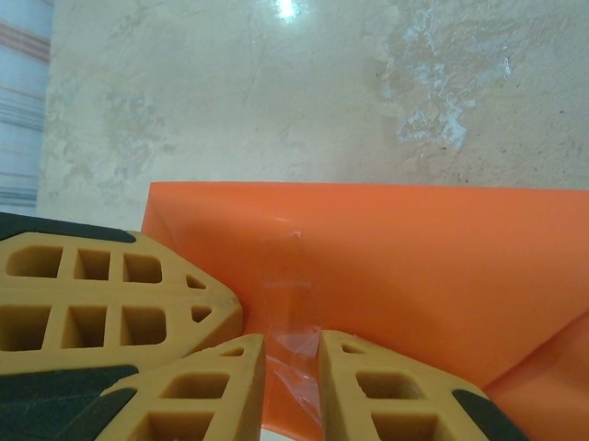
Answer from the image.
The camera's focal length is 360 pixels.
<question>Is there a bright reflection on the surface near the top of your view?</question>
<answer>Yes, there is.</answer>
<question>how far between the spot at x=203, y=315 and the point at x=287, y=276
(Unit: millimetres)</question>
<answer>25 millimeters</answer>
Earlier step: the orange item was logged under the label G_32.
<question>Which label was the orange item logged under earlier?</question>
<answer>The orange item was logged under the label G_32.</answer>
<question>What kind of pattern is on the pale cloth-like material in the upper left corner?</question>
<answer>Stripes</answer>
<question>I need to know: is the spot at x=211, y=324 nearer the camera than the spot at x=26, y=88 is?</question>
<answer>yes</answer>
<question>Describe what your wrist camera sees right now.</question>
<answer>Yellow gripper fingers with cut-out openings and dark pads reach in from the left and bottom of the view. Beyond them is a smooth orange sheet-like object with a clear, shiny strip on it, lying on a worn beige surface. A striped, pale material shows in the upper left corner.</answer>
